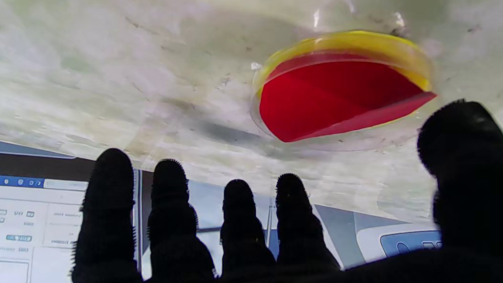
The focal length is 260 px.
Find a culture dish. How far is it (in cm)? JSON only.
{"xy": [340, 88], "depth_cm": 11.2}
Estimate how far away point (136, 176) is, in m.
0.390
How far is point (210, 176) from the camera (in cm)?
32.5
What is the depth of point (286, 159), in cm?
23.3
